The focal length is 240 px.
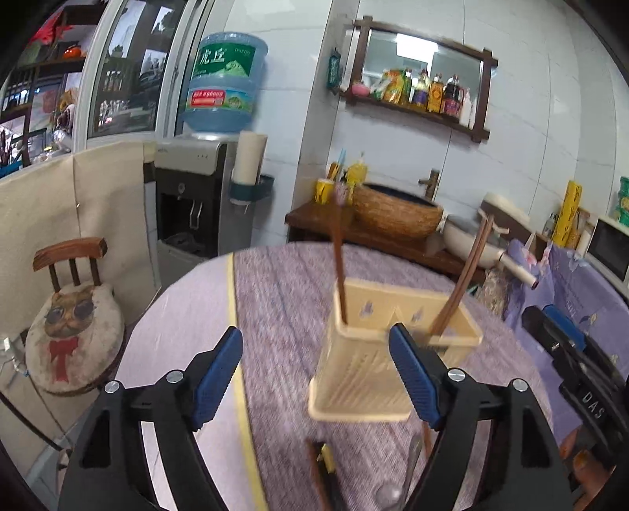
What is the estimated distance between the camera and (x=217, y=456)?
0.553 ft

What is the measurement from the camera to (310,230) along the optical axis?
879 mm

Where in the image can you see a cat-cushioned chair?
[75,330]

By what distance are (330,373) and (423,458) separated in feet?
0.576

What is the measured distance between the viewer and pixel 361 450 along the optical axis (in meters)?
0.204

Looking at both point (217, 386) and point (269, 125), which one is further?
point (269, 125)

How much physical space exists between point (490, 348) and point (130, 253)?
1.132 metres

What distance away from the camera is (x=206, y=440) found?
18.2 centimetres

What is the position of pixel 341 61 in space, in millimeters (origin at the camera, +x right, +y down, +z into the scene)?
(120, -930, 810)

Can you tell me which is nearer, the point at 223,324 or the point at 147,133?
the point at 223,324

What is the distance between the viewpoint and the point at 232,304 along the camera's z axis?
378 mm

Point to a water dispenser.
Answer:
(197, 197)

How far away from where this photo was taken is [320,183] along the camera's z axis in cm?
105.7

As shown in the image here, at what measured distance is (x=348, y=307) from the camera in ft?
0.754

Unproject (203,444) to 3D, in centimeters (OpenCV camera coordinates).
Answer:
(-11.5, 18.6, 17.6)

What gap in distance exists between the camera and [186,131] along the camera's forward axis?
0.752 meters

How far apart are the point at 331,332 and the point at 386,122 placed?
1.143 meters

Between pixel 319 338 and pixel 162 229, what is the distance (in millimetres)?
783

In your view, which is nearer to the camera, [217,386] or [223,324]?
[217,386]
